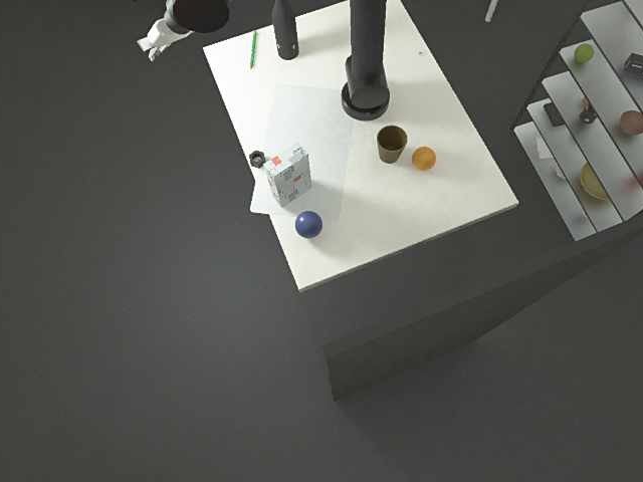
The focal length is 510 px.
Q: closest to cam between the ball at [308, 224] and the spot at pixel [615, 353]?
A: the ball at [308, 224]
Q: Which one is farther, camera-wise: the spot at pixel [368, 13] or the cup at [391, 142]?
A: the cup at [391, 142]
Q: If I drew a straight line from the ball at [308, 224] to the cup at [391, 142], how long would it be?
A: 0.32 m
